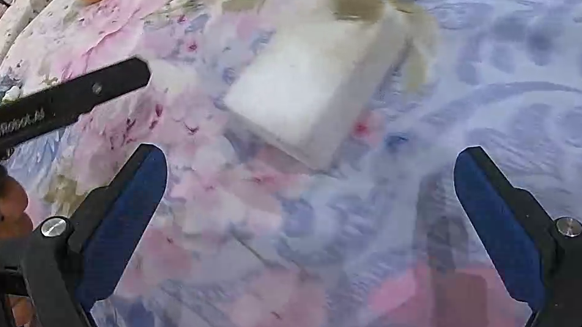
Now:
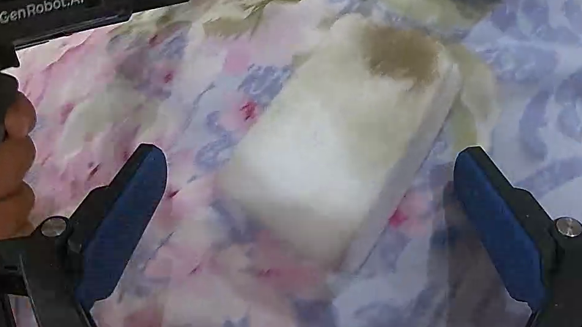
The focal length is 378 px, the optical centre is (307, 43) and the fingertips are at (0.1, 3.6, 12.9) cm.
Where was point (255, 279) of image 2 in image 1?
[254, 186]
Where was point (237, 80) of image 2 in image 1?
[247, 43]
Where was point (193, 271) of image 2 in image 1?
[207, 187]
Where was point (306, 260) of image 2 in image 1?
[291, 164]
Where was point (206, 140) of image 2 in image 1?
[222, 89]
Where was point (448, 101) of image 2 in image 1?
[395, 41]
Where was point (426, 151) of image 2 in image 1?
[380, 79]
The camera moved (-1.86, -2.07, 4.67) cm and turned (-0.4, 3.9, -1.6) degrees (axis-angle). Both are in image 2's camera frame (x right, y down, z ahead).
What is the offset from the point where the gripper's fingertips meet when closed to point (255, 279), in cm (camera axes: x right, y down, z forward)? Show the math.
Same point in image 1: (254, 186)
Lens distortion: too large to triangulate
Depth ≈ 11.5 cm
Right of the camera ≈ -1.9 cm
Down from the camera ≈ 8.4 cm
From the fingertips = (right, down, depth) − fingertips = (-1.9, 8.4, 11.5) − (0.1, 3.6, 12.9) = (-2.0, 4.8, -1.4) cm
Would the fingertips close on that exact spot? no
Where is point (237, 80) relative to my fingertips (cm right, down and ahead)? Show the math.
Same point in image 1: (247, 43)
Lens distortion: small
With the camera's turn undone = (247, 43) rotated by (0.4, -3.9, 1.6) degrees = (220, 38)
Shift in y = 38 − 80 = -42 px
Pixels from centre = 38 − 43 = -5 px
Depth = (focal length × move down − pixels from centre × move ahead) / shift = (378 × (-2.07) − (-5) × 4.67) / (-42) = (-782.46 − (-23.35)) / (-42) = -759.11 / (-42) = 18.1 cm
Right of the camera = (x − centre x) × depth / focal length = (237 − 307) × 18.1 / 378 = -3.4 cm
Down from the camera = (y − centre y) × depth / focal length = (80 − 43) × 18.1 / 378 = 1.8 cm
From the fingertips = (right, down, depth) − fingertips = (-3.4, 1.8, 18.1) − (0.1, 3.6, 12.9) = (-3.5, -1.8, 5.2) cm
Would the fingertips close on that exact spot? no
